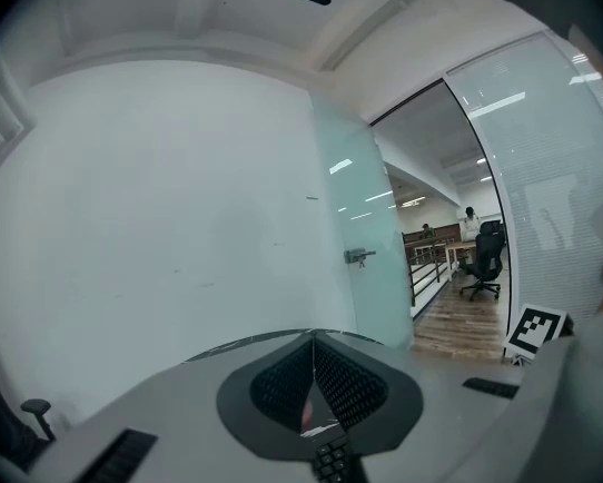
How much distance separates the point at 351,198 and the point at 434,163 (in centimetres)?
452.6

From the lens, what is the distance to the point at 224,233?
2.504ft

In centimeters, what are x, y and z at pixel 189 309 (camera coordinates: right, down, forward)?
(-48.6, 28.6, 62.2)

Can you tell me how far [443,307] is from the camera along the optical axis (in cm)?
180.1

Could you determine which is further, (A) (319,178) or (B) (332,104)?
(B) (332,104)

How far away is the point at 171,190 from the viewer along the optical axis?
66.2cm

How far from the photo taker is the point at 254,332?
0.741 meters

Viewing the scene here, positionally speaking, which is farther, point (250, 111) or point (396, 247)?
point (396, 247)

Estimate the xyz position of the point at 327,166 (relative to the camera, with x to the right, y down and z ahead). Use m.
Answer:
(0.182, -0.542, 1.150)

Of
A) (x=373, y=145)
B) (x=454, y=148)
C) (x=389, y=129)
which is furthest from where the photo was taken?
(x=454, y=148)

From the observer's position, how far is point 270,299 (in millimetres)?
817

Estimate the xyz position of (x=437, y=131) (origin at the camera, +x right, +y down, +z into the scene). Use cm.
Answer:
(295.4, -250.8, 271.9)

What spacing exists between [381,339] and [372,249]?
668mm

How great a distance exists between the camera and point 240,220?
2.673ft

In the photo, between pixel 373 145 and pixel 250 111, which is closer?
pixel 250 111

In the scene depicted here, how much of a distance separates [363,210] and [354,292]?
0.610 m

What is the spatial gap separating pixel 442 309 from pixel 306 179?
240.4 cm

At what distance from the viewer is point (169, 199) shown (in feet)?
2.141

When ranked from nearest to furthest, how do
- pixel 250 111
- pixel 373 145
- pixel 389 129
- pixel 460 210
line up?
pixel 250 111, pixel 373 145, pixel 389 129, pixel 460 210

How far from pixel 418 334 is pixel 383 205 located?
4.668ft

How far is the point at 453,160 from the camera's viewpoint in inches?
150.80

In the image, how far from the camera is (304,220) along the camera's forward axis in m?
1.006

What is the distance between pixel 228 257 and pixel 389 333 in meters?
1.244
